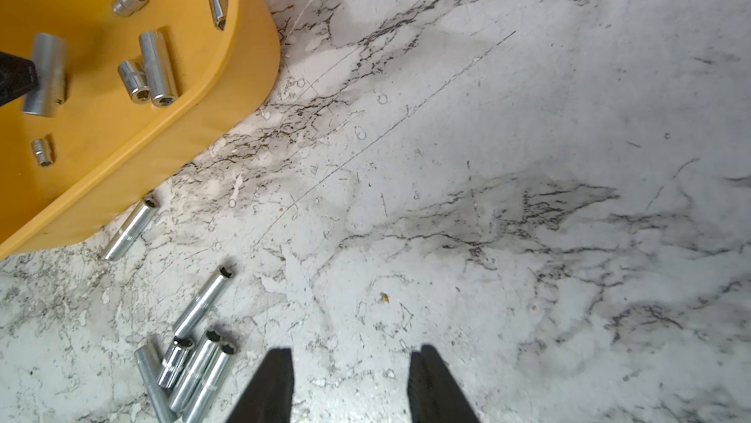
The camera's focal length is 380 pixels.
### Tell me, which is farther from the gripper's fingertips: the hex-mouthed chrome steel socket located at 133,78 or the long socket located at 201,303?
the hex-mouthed chrome steel socket

### To reach the long socket located at 201,303, which way would the stubby chrome socket located at 43,99 need to slide across the image, right or left?
right

### If the robot picked up the stubby chrome socket located at 43,99 and carried it over to the long socket located at 201,303, would it move up or down in the image?
down

